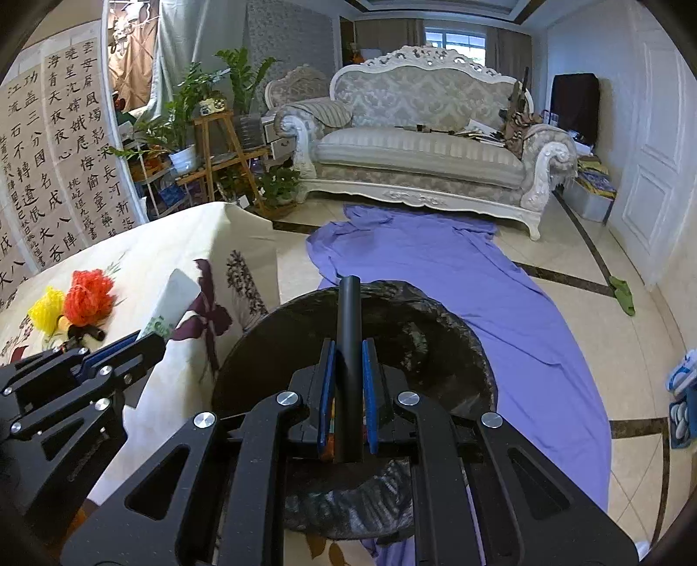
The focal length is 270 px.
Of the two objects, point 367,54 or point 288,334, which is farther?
point 367,54

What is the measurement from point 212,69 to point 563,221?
2575mm

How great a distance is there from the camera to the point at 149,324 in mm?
125

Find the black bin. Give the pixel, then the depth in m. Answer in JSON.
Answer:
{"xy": [436, 344], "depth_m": 0.296}

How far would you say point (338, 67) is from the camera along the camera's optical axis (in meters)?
3.654

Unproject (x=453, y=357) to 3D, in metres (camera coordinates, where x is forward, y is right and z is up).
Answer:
(0.274, 0.115, -0.084)

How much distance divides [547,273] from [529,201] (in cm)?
43.4

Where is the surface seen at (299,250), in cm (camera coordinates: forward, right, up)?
(140.4, -26.3, 16.6)

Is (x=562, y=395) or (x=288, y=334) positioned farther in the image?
(x=562, y=395)

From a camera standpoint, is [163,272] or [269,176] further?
[269,176]

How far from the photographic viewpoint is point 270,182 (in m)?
1.538

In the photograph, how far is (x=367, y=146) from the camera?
4.665ft

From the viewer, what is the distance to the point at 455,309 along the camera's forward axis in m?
1.011

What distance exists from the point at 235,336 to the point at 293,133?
163.0cm

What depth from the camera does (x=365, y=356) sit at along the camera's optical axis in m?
0.107

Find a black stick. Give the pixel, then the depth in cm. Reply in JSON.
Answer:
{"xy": [349, 348], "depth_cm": 12.0}

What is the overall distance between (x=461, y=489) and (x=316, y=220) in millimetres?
1665

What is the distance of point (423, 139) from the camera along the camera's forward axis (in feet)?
4.416

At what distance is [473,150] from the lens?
1.243 metres
